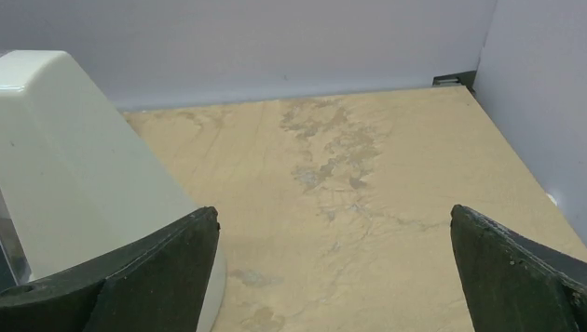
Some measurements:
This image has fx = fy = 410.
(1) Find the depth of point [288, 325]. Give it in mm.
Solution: 297 millimeters
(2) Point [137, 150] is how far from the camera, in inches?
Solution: 9.6 inches
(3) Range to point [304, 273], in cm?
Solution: 32.9 centimeters
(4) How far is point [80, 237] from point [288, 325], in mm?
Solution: 153 millimeters
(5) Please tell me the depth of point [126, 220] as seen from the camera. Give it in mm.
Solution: 227 millimeters
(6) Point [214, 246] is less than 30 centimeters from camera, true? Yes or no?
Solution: yes
